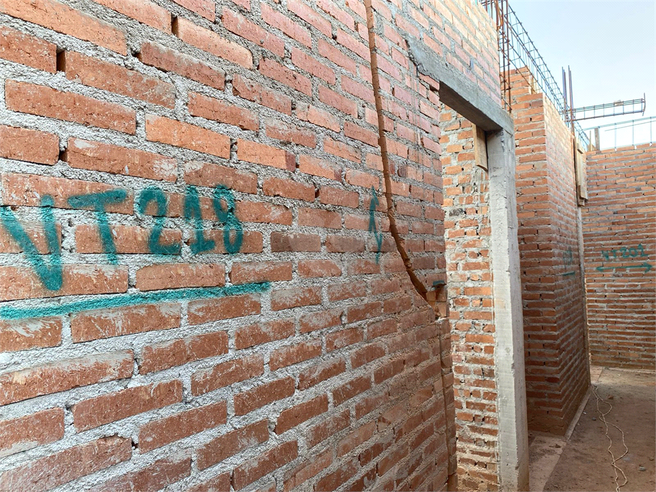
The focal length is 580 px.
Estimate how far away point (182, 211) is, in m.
0.959
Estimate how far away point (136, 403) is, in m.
0.900
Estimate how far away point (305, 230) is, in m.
1.132
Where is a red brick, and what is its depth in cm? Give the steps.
Pixel: (69, 106)
Edge pixels: (4, 91), (136, 122)
Span in pixels = sqrt((136 - 4)^2 + (122 - 91)^2) = 136 px
True span: about 20.0 cm
Distance from the camera = focal length * true span / span in pixels = 580 * 20.0 / 136 = 85.3 cm
